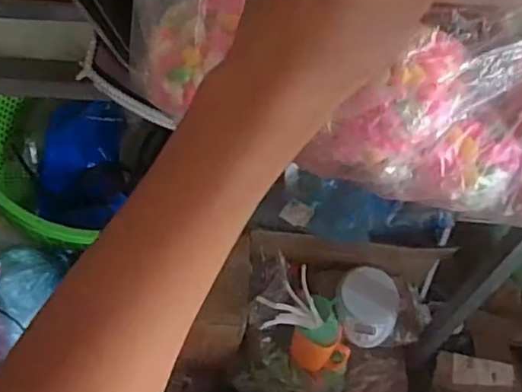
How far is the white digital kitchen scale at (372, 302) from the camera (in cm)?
112.9
